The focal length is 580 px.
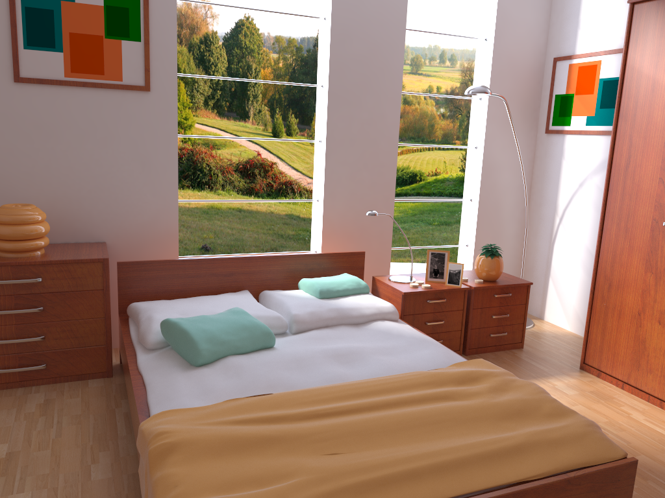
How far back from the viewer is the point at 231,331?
2.47 meters

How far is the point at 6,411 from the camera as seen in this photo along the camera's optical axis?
99.5 inches

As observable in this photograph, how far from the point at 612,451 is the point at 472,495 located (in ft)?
1.77

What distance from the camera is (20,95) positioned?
287cm

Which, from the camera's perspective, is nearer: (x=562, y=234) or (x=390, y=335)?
(x=390, y=335)

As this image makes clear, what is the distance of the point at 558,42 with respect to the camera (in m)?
3.96

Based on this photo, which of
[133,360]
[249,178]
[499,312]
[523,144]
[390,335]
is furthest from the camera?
[249,178]

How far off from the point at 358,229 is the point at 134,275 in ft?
4.74

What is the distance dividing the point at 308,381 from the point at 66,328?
1.32 m

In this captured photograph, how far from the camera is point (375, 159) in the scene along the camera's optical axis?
3.71 metres

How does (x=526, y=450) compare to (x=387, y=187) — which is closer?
(x=526, y=450)

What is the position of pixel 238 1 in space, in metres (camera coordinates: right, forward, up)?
(-0.84, 5.18, 2.23)

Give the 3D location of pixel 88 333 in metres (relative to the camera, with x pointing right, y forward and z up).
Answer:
(-1.20, 2.83, -0.42)

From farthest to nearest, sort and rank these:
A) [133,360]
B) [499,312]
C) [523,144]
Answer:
[523,144], [499,312], [133,360]

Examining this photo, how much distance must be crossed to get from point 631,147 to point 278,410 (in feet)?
7.38

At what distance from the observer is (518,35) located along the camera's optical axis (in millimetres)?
3953

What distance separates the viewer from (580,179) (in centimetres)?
383

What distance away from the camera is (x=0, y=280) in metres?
2.63

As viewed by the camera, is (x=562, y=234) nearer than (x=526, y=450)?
No

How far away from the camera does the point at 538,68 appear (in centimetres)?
407

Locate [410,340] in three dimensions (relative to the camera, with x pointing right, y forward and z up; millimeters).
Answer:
(373, 2742, -434)

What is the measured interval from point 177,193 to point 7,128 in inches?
35.0

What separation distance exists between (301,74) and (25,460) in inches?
166
